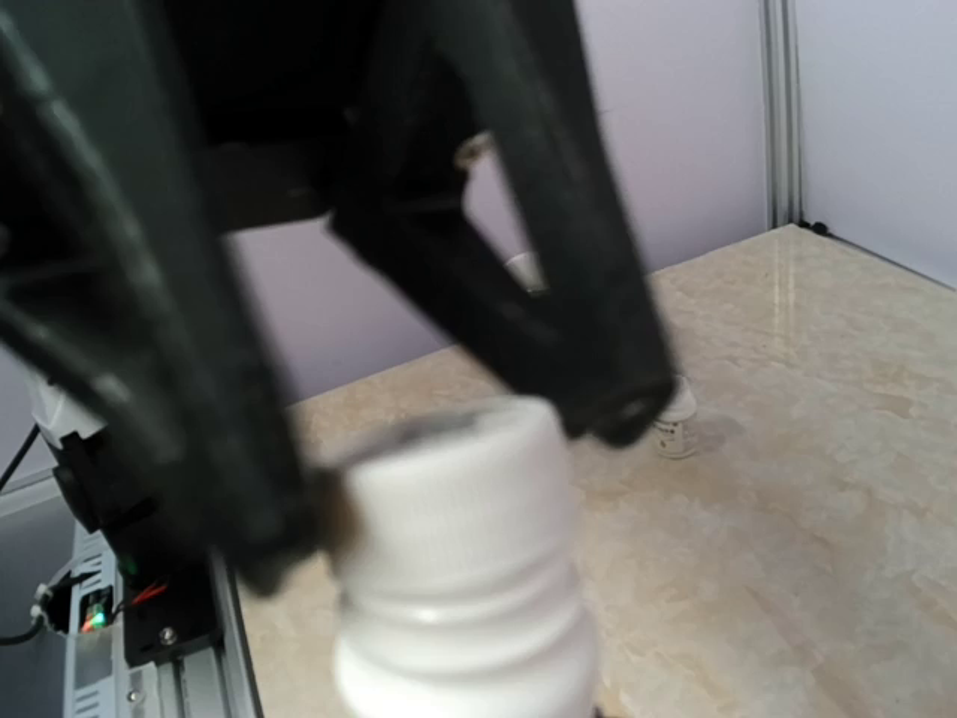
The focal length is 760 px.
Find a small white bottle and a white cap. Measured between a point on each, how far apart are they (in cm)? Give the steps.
Small white bottle: pixel (467, 621), depth ≈ 6.4 cm
White cap: pixel (459, 492), depth ≈ 6.2 cm
Difference in the image plane ≈ 1.2 cm
Depth difference = 6.4 − 6.2 = 0.2 cm
Straight-line distance = √(difference in the image plane² + depth difference²) = √(1.2² + 0.2²) = 1.2 cm
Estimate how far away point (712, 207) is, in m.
0.897
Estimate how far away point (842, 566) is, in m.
0.437
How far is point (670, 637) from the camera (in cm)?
42.2
